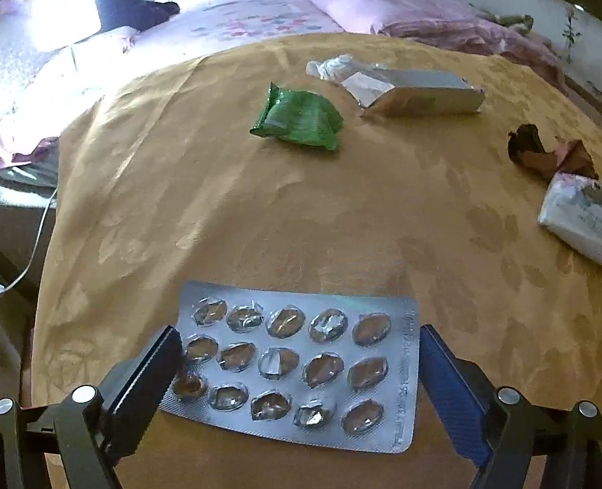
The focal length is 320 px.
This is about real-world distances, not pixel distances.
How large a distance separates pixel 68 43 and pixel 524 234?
859 millimetres

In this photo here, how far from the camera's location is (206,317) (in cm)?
12.0

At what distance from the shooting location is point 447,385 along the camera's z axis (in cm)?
8.1

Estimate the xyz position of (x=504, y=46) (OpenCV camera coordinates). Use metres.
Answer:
(0.599, -0.580, 0.659)

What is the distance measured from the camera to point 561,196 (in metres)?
0.14

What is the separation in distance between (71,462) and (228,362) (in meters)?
0.07

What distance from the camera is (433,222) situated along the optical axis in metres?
0.16

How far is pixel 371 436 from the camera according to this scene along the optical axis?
8.8 cm

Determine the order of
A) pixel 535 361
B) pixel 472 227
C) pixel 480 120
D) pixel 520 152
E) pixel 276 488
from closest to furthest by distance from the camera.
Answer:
1. pixel 276 488
2. pixel 535 361
3. pixel 472 227
4. pixel 520 152
5. pixel 480 120

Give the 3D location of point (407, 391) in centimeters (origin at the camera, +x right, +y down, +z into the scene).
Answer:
(3.5, 4.8, 9.3)

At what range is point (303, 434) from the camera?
9.2 centimetres

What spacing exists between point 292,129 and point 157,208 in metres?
0.09

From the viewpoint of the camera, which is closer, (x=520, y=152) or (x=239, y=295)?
(x=239, y=295)

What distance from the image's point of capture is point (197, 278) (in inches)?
5.31

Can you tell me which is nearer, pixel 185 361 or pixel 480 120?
pixel 185 361

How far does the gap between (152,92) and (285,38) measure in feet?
0.73

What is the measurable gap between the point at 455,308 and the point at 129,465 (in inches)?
5.82

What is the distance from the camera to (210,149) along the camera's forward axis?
0.19 metres

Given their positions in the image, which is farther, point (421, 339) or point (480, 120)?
point (480, 120)

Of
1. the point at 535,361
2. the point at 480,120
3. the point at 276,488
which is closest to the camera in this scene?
the point at 276,488

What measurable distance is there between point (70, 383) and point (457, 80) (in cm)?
31.6

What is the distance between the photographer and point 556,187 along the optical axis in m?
0.15

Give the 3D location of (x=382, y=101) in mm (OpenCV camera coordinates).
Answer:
(58, -100, 203)
